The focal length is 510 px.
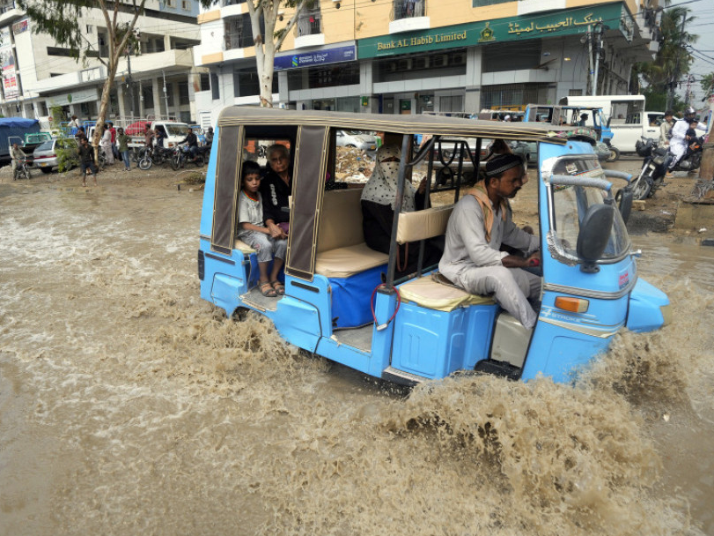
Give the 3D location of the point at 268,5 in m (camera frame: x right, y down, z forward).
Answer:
(-2.61, -7.73, 14.64)

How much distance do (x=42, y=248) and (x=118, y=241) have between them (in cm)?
137

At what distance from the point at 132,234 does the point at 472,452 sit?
29.8 feet

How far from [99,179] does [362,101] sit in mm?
15202

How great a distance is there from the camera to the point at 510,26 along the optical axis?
75.0 feet

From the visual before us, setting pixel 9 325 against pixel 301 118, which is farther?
pixel 9 325

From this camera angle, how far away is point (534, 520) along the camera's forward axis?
2787 mm

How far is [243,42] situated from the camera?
31645mm

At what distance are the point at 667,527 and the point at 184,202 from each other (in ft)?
43.8

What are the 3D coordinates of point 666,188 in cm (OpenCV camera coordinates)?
(773, -201, 1294)

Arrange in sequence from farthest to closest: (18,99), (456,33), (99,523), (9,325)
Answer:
(18,99) > (456,33) > (9,325) > (99,523)

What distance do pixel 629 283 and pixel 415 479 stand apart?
1810 millimetres

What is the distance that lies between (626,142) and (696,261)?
15221mm

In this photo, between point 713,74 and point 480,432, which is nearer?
point 480,432

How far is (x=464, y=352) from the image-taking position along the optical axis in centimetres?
352

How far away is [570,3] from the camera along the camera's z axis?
837 inches

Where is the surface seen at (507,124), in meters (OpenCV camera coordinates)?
(0.93, -0.89, 3.16)

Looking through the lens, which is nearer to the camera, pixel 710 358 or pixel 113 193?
pixel 710 358

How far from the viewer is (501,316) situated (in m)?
3.51

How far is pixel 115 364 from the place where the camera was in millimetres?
4794

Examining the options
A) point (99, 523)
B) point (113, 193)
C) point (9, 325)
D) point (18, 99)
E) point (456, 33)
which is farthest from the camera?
point (18, 99)

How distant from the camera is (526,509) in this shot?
2837mm

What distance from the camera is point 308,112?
13.4 ft
